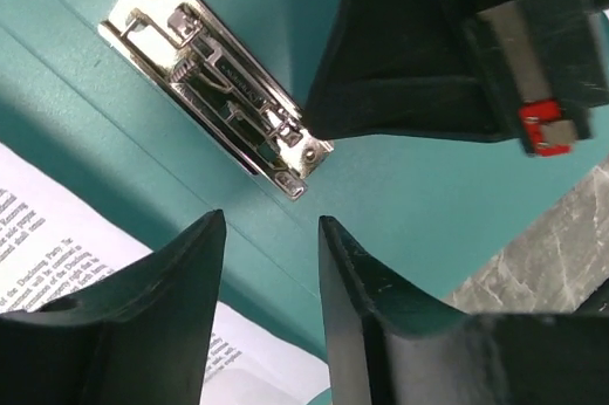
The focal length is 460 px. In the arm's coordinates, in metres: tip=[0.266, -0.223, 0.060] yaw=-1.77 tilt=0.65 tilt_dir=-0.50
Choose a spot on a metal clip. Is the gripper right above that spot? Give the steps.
Metal clip: pixel (157, 26)
Going straight down, the gripper lands at: (249, 182)
Error right in the picture ≈ -0.034 m
Error up in the picture ≈ 0.063 m
Picture right, in the arm's axes = (cos(yaw), sin(yaw)) = (cos(-1.77), sin(-1.77)) = (-0.198, -0.980)
Picture up, in the arm's axes = (-sin(yaw), cos(yaw)) = (0.980, -0.198)
Move = error right * picture right + error up * picture up = -0.034 * (-0.198, -0.980) + 0.063 * (0.980, -0.198) = (0.068, 0.021) m
New position = tip + move = (0.266, -0.223) + (0.068, 0.021) = (0.334, -0.202) m
Length of the move = sqrt(0.068^2 + 0.021^2) = 0.071 m
Lined up (within 0.02 m)? 0.071 >= 0.02, so no
